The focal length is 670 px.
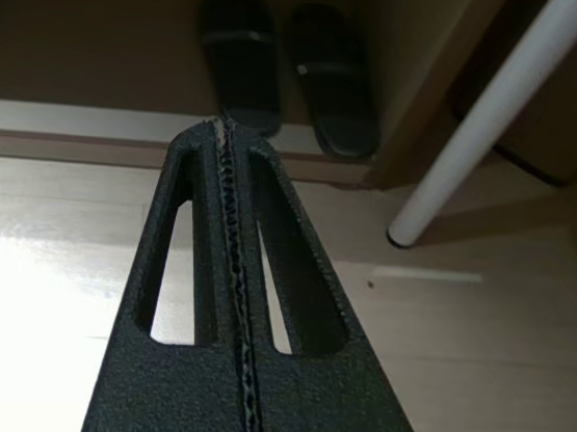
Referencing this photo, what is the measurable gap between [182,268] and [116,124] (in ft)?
0.72

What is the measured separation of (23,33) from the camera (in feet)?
3.01

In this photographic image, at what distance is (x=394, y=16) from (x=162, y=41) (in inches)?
12.94

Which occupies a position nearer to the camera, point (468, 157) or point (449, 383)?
point (468, 157)

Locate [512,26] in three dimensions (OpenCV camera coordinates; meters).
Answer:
(0.283, -0.248, 0.927)

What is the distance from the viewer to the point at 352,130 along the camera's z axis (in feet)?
2.99

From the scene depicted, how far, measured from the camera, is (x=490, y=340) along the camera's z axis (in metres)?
0.92

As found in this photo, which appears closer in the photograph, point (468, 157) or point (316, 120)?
point (468, 157)

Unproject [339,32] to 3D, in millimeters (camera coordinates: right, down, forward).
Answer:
(69, -265, 984)

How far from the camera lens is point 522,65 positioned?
658 mm

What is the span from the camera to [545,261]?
3.251ft

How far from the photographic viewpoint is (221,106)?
90.1cm

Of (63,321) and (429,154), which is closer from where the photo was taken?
(63,321)

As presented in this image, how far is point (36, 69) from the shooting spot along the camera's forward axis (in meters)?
0.90

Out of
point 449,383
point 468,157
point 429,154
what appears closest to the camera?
point 468,157

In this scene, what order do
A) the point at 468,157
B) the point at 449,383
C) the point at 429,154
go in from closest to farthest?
the point at 468,157 → the point at 449,383 → the point at 429,154

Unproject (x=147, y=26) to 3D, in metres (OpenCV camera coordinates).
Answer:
(-0.211, -0.285, 0.972)

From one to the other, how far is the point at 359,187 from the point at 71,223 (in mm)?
407

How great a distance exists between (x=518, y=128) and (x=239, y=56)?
40.5 centimetres

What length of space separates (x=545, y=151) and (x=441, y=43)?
0.34 meters

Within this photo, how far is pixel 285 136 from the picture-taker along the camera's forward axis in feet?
3.00

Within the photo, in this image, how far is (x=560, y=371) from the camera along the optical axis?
3.022ft

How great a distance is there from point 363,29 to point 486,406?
1.724 feet
